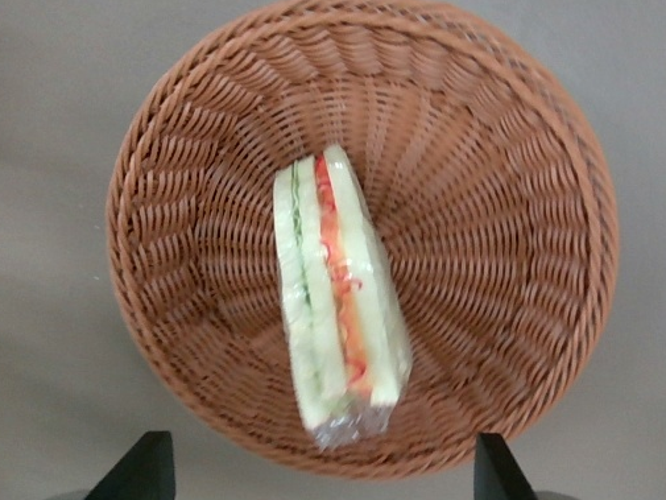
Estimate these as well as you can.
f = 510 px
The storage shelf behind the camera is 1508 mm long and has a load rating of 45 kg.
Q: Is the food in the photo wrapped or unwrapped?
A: Wrapped in clear plastic.
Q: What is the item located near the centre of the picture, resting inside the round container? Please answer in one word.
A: Sandwich
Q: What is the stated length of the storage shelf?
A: The storage shelf is stated to be 1508 mm long.
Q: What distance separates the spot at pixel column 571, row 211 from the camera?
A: The spot at pixel column 571, row 211 sits about 27.3 cm away.
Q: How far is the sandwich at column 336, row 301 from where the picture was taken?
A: I'd say 25.4 cm.
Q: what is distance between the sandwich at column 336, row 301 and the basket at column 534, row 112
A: Roughly 13.8 cm in a straight line.
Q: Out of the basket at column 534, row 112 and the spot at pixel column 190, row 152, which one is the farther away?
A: Looks like the spot at pixel column 190, row 152.
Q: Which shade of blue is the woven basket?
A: It is brown, not blue.
